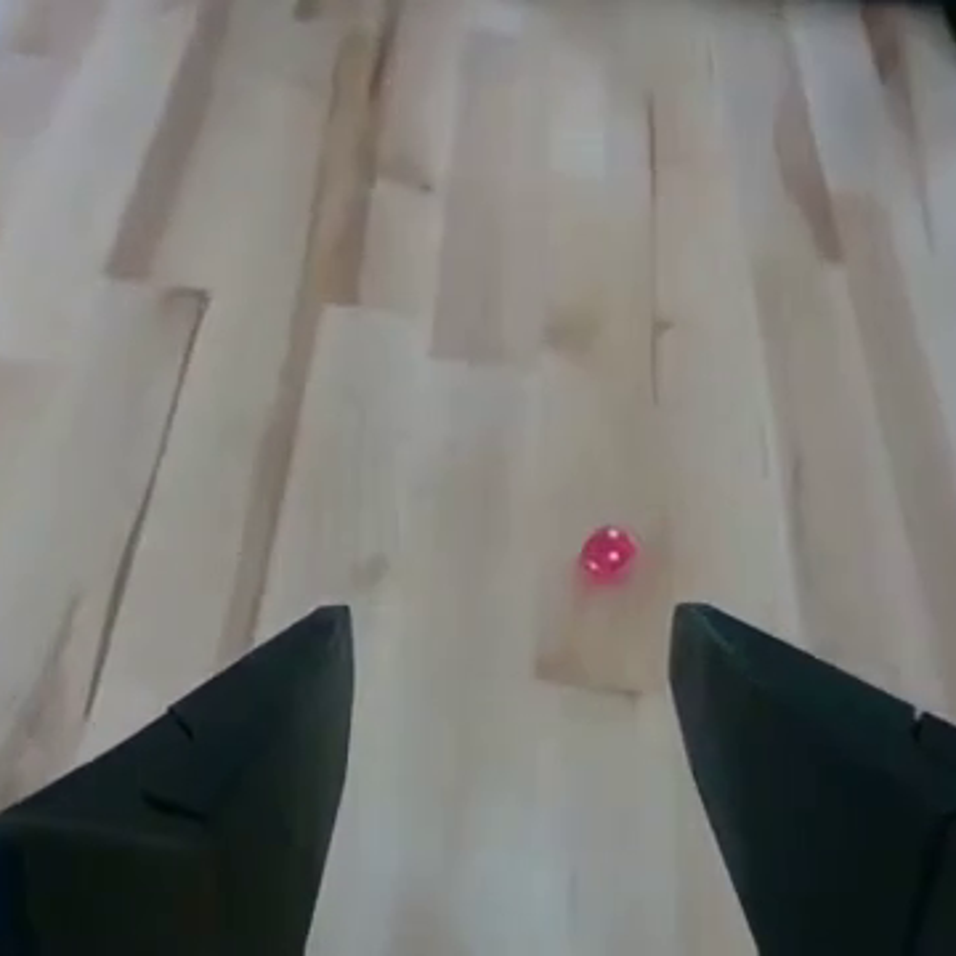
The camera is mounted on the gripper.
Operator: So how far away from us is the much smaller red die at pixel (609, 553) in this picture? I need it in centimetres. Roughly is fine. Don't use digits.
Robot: Twenty-eight centimetres.
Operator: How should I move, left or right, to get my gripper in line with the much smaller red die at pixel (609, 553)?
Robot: Right.
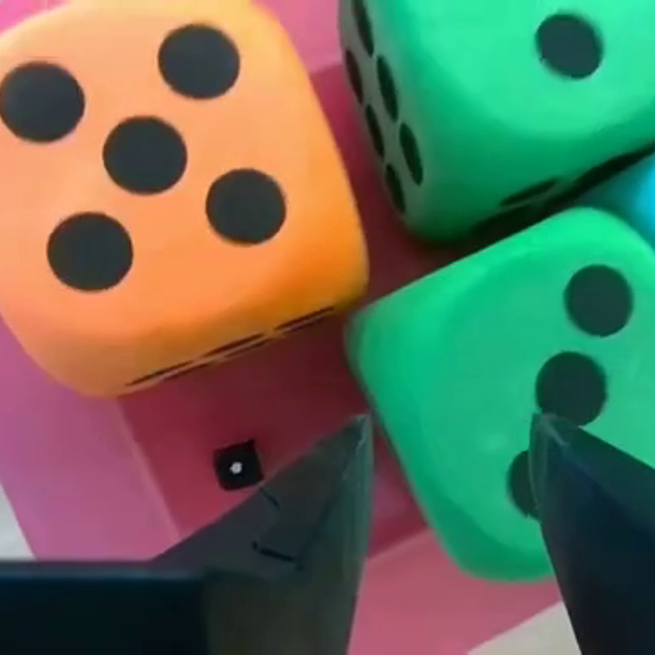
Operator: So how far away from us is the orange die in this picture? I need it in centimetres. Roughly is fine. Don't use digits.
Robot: Twelve centimetres.
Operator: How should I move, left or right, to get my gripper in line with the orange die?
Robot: Left.
